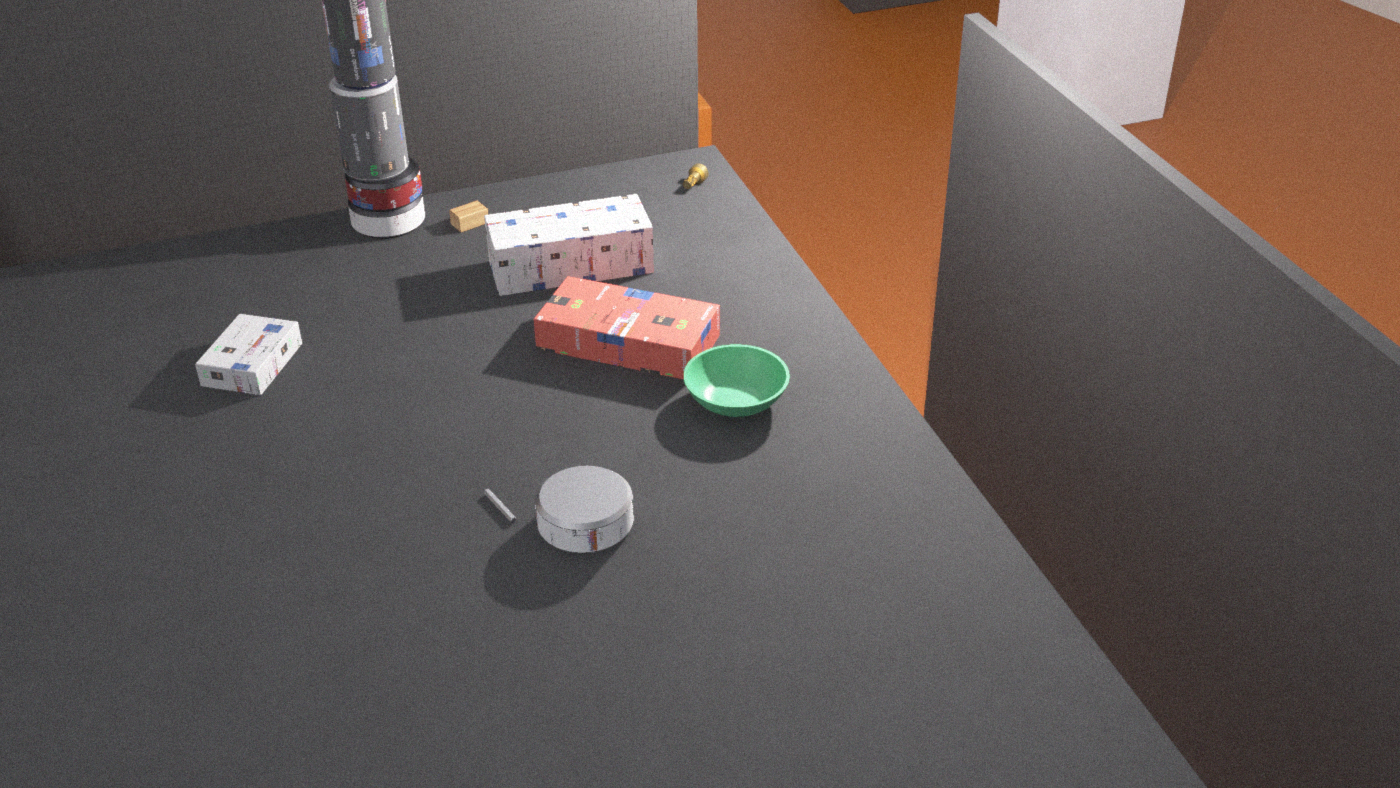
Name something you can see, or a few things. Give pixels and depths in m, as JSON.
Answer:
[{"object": "box", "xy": [569, 244], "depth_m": 1.611}, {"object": "bowl", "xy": [736, 379], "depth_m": 1.493}]

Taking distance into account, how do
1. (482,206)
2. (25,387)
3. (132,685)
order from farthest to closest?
(482,206)
(25,387)
(132,685)

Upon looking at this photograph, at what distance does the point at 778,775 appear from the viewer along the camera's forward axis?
1.107 metres

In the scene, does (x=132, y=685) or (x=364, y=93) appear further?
(x=364, y=93)

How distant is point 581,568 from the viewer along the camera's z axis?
1.285 metres

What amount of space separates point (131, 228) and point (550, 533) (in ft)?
2.699

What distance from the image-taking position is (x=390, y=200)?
1.695m

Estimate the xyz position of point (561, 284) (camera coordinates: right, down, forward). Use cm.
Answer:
(-14.6, -11.5, 157.3)

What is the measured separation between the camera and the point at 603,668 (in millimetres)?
1193

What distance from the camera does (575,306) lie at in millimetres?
1540

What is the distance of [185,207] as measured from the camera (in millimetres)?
1815

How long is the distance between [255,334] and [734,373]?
48.9 cm

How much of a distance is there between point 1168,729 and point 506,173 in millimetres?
1077

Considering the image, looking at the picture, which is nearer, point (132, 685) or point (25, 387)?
point (132, 685)

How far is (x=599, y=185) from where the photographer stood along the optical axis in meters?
1.821

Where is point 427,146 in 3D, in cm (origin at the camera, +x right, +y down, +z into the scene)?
(-34.1, -31.0, 187.6)

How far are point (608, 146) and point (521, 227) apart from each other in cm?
37.2

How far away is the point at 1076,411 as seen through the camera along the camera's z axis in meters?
1.866
